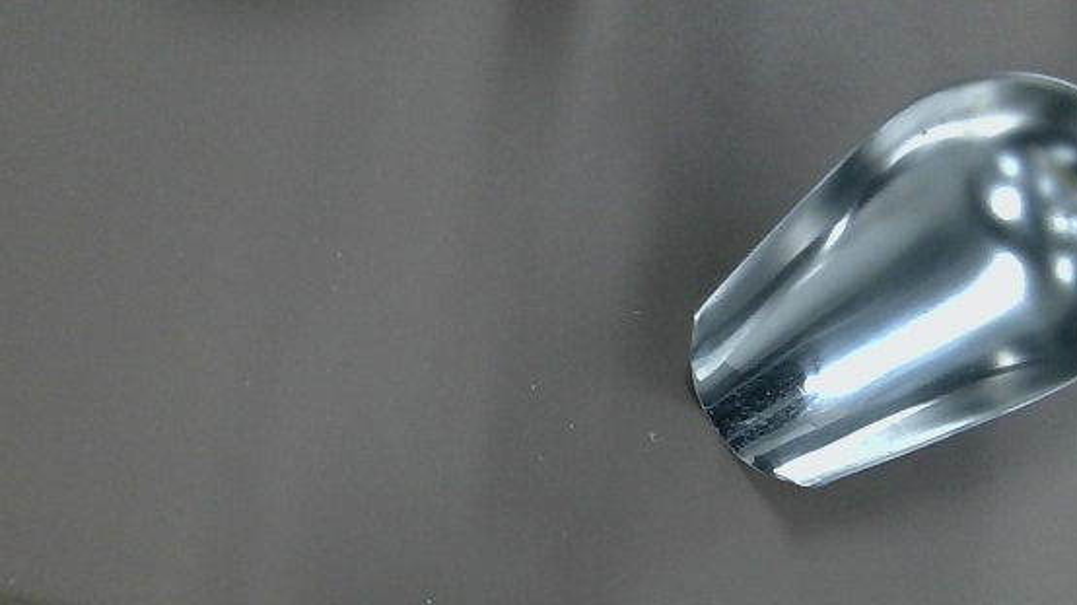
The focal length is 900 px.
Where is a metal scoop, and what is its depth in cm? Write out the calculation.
Location: (934, 277)
Edges: (919, 101), (1045, 396)
Size in the image = sqrt((1045 - 919)^2 + (396 - 101)^2) = 321 px
Actual size: about 9.8 cm
Depth = focal length * actual size / size in the image = 900 * 9.8 / 321 = 27.5 cm
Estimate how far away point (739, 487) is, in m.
0.301
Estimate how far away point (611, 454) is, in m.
0.303
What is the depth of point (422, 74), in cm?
31.9
